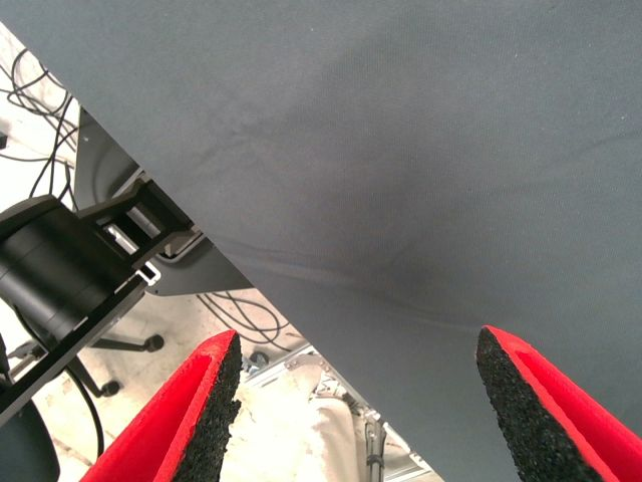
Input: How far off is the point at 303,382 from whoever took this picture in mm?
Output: Maybe 1514 mm.
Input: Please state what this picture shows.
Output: The picture shows a plain grey surface viewed from above, with two gripper fingers in the foreground and black equipment, cables and a pale floor beyond its edge.
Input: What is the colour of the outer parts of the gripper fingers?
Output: The outer parts of the gripper fingers are bright red.
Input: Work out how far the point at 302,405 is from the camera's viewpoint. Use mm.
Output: About 1570 mm.
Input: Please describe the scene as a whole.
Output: A smooth, dark grey surface with faint creases fills most of the view, and no objects are resting on the visible part of it. Two gripper fingers with rough, dark inner pads reach in from the bottom of the picture. Beyond the edge of the surface, on the left and at the bottom, there are black equipment, loose cables, wheeled legs and a pale floor.
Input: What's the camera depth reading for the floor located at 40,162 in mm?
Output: 1220 mm from the camera.
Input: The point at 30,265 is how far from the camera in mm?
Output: 429 mm.
